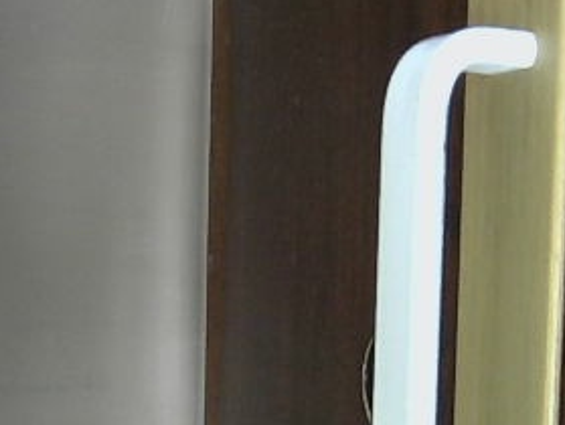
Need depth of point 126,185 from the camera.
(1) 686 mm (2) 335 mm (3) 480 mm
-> 2
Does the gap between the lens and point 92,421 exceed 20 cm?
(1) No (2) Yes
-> 2
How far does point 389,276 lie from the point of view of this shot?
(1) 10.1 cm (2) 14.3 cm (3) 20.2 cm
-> 3
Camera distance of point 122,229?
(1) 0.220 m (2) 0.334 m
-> 2
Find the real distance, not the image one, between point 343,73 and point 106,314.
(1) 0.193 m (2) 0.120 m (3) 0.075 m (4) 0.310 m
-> 2
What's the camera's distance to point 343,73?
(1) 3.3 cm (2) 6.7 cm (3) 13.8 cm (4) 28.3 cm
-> 4
